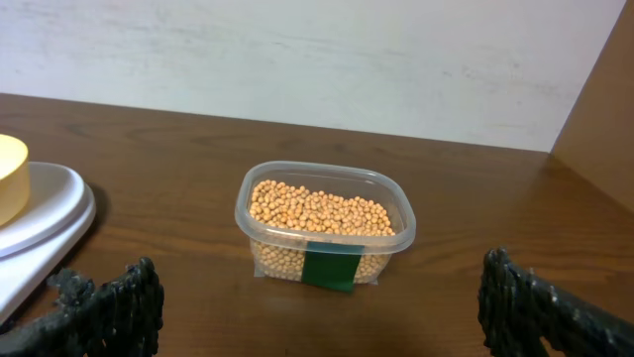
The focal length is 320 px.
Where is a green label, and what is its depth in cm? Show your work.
Location: (329, 272)
Endpoints: (305, 260), (356, 269)
Apparent size = √((356 - 305)² + (269 - 260)²) = 52 px
Actual size ≈ 4.4 cm
Distance = focal length · actual size / apparent size = 320 · 4.4 / 52 = 27.1 cm
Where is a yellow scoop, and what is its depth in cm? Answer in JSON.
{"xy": [14, 152], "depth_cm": 27.5}
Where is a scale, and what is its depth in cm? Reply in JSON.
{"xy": [43, 232], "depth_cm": 26.9}
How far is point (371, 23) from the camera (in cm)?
52.7
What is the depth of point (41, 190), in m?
0.30
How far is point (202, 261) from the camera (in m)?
0.30
